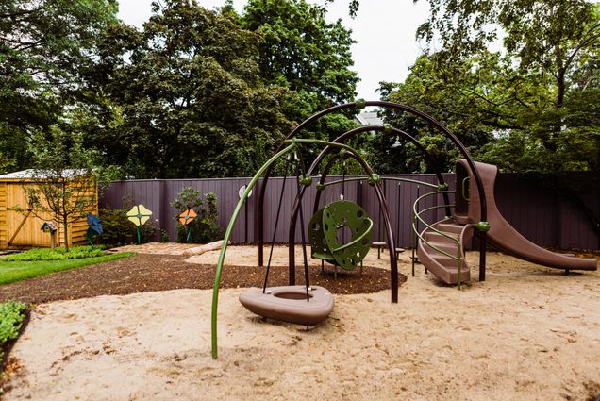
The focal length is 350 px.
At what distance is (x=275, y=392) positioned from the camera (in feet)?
7.61

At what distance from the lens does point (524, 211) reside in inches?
325

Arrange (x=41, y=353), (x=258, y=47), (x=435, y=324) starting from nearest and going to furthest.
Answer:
(x=41, y=353)
(x=435, y=324)
(x=258, y=47)

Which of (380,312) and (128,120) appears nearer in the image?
(380,312)

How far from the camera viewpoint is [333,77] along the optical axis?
19719 millimetres

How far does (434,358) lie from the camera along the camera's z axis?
2.80 metres

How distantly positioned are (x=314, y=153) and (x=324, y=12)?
13929mm

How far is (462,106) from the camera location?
9305mm

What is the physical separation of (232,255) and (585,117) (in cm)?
751

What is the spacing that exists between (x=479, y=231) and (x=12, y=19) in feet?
61.1

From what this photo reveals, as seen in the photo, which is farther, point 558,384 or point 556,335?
point 556,335

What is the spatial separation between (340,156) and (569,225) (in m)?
5.83

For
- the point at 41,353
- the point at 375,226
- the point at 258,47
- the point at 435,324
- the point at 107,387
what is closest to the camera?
the point at 107,387

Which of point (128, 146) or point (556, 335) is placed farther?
point (128, 146)

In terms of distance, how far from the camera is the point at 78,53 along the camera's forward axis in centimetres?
1455

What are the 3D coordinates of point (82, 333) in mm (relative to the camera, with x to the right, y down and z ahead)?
(-2031, 1242, 3264)

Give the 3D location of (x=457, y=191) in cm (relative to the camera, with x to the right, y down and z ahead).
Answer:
(290, -17, 645)

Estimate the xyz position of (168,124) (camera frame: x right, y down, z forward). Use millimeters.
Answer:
(-5052, -2934, 13414)

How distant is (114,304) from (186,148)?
10.5 m

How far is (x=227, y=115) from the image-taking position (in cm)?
1372

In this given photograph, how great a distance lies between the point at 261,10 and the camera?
59.5 feet

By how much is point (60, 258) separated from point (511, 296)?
826cm

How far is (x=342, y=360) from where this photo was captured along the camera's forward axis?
2783mm
